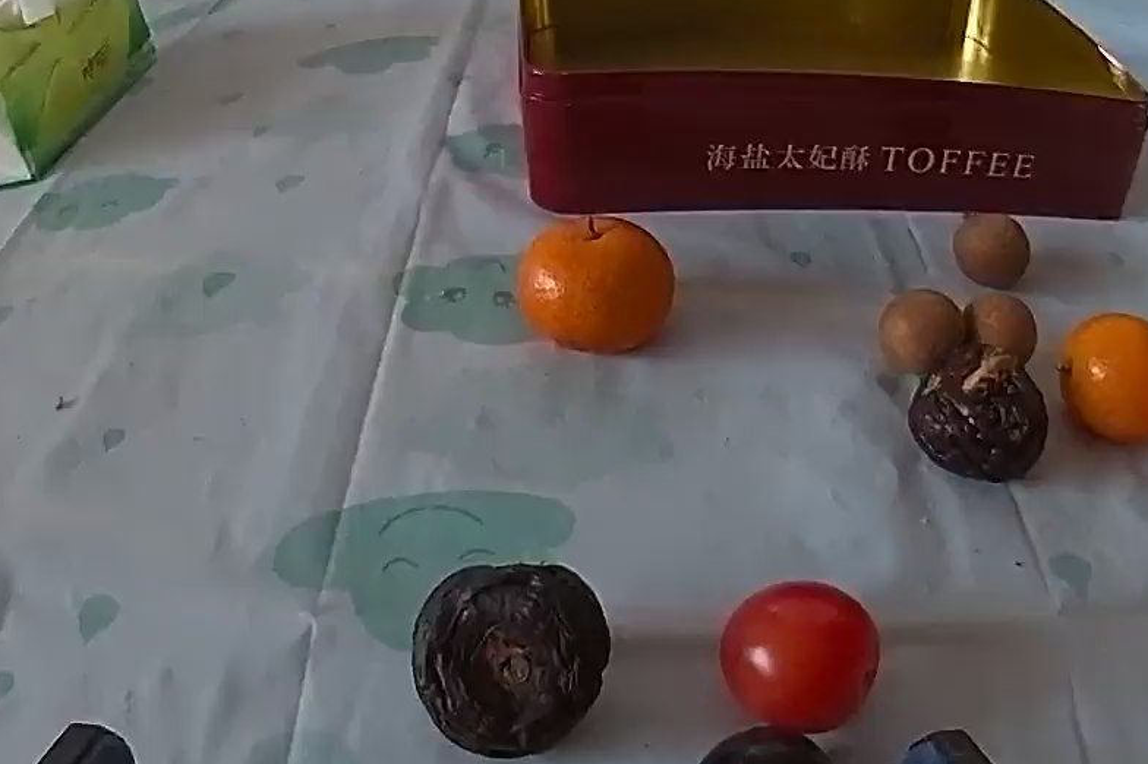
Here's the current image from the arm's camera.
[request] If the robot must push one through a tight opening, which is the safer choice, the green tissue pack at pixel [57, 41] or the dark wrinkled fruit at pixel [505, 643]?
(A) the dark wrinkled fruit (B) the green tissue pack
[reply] (A) the dark wrinkled fruit
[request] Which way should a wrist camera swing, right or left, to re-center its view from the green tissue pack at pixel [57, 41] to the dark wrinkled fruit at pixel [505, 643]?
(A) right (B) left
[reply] (A) right
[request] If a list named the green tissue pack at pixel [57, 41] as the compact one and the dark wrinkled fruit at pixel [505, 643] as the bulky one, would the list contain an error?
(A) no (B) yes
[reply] (B) yes
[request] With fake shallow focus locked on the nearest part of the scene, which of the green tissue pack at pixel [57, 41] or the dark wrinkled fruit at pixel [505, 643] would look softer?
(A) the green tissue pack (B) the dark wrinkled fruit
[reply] (A) the green tissue pack
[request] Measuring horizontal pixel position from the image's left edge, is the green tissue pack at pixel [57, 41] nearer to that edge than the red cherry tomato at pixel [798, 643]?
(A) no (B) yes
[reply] (B) yes
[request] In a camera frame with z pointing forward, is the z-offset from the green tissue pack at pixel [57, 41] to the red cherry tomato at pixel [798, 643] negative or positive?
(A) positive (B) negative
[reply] (B) negative
